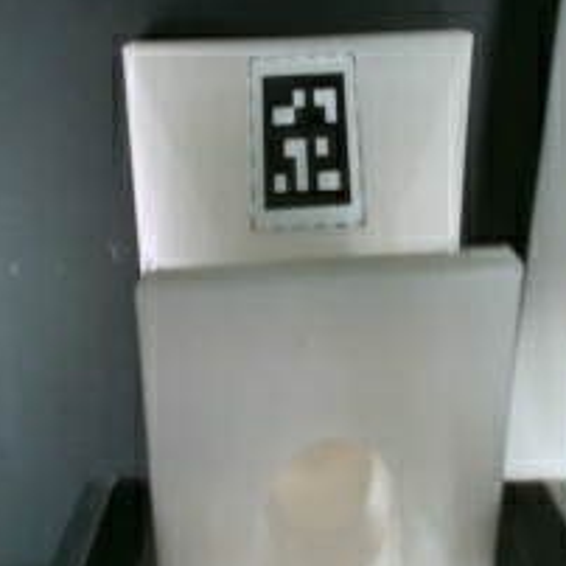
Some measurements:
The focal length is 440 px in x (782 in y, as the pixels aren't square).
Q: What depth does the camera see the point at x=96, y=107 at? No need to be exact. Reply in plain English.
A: From where the picture was taken, the point at x=96, y=107 is about 12 centimeters away.
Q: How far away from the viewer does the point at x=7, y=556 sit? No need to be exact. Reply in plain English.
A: The point at x=7, y=556 appears at a camera distance of 14 centimeters.
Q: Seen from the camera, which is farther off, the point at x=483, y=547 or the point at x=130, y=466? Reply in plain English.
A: As for the point at x=483, y=547 and the point at x=130, y=466, the farther away is the point at x=130, y=466.
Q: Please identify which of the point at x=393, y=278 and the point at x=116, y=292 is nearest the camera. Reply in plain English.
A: Of the point at x=393, y=278 and the point at x=116, y=292, the shallower in depth is the point at x=393, y=278.
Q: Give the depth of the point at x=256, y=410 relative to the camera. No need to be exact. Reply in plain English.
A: The distance between the lens and the point at x=256, y=410 is 8 centimeters.
